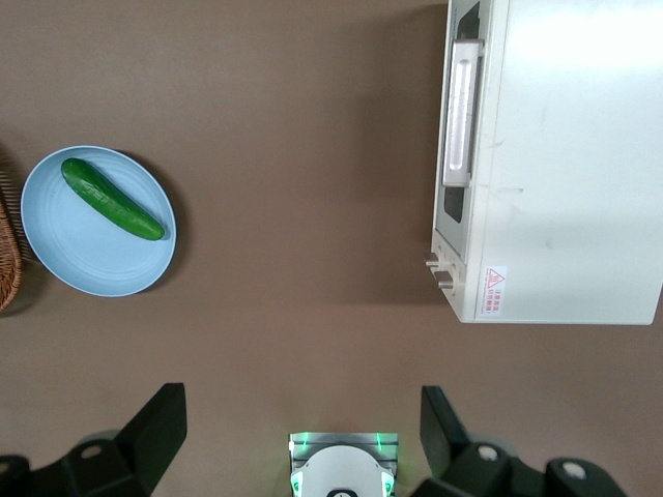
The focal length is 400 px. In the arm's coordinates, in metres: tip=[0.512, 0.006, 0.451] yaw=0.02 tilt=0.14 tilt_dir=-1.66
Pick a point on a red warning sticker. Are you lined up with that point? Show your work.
Red warning sticker: pixel (493, 273)
Where the gripper would land: (335, 202)
Offset right in the image ≈ 0.163 m
Offset up in the image ≈ -0.043 m
Image right, in the arm's axes = (cos(yaw), sin(yaw)) = (cos(0.02), sin(0.02)) = (1.000, 0.020)
Image up, in the arm's axes = (-sin(yaw), cos(yaw)) = (-0.020, 1.000)
Move = offset right * image right + offset up * image up = 0.163 * (1.000, 0.020) + (-0.043) * (-0.020, 1.000) = (0.164, -0.040) m
Goal = tip + move = (0.512, 0.006) + (0.164, -0.040) = (0.676, -0.034) m
Distance to move = sqrt(0.164^2 + (-0.040)^2) = 0.169 m
Lined up (within 0.02 m)? 0.169 >= 0.02, so no
